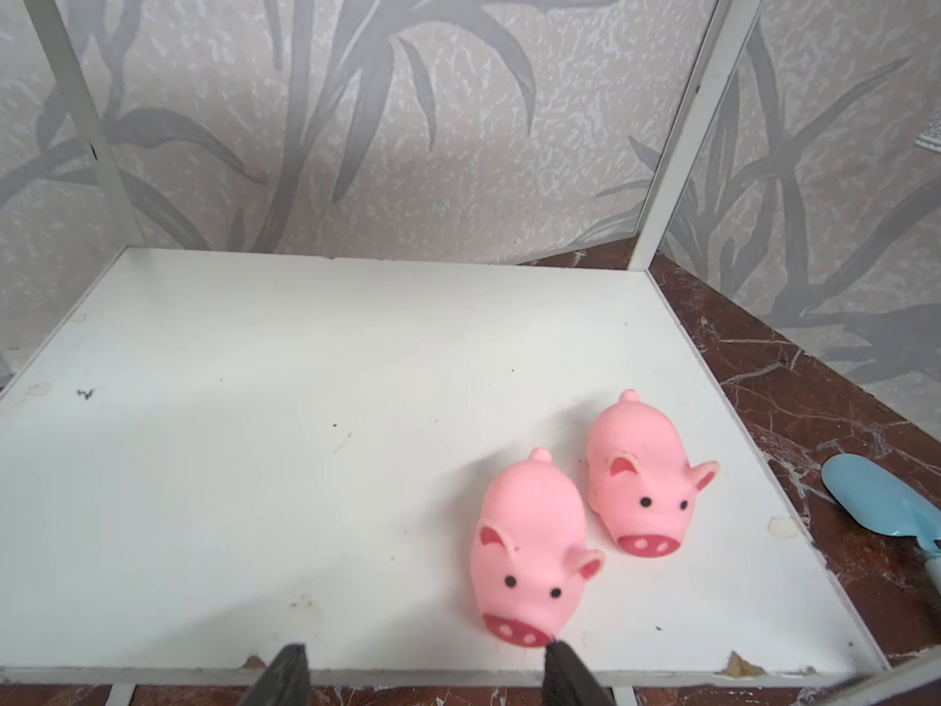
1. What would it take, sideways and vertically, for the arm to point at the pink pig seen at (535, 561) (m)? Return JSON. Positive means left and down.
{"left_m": -0.029, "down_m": -0.002}
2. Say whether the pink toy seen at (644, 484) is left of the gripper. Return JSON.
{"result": false}
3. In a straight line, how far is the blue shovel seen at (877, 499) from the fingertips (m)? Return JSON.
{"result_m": 0.434}
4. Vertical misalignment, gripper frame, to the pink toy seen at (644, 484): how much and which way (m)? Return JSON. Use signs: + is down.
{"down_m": -0.007}
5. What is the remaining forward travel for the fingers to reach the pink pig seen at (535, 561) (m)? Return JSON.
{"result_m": 0.027}
